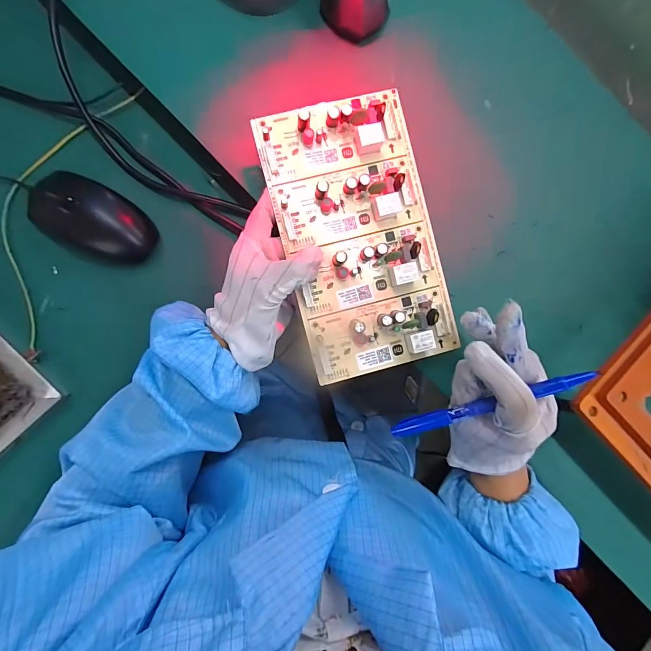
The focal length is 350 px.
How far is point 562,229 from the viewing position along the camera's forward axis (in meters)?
0.344

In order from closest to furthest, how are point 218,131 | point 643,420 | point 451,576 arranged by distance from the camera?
point 451,576 < point 643,420 < point 218,131

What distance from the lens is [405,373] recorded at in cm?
57.3

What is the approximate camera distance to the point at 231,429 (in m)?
0.305

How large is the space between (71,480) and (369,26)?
458 mm

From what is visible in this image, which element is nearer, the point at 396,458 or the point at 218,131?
the point at 218,131

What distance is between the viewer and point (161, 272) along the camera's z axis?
1.123 ft

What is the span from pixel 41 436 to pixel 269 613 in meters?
0.278

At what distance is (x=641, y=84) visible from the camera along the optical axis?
38.1 centimetres

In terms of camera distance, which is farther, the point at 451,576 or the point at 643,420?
the point at 643,420

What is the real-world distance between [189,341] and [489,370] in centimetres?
21.0

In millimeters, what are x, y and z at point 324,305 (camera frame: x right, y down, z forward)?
(-1, -16, 287)

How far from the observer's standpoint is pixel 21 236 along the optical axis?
31.3cm

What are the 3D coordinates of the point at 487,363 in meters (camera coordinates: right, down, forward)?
(0.101, 0.024, 0.217)

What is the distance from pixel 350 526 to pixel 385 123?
307mm

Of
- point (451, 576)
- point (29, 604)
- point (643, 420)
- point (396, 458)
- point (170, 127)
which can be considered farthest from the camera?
point (396, 458)

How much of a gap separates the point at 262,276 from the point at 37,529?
22.7 cm

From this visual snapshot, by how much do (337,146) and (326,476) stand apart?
0.267 metres

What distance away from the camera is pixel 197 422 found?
0.935ft

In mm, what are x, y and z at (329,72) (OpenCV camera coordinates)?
(4, -240, 332)

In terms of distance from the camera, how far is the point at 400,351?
292 millimetres

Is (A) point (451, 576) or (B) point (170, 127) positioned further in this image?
(B) point (170, 127)

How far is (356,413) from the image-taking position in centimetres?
55.3
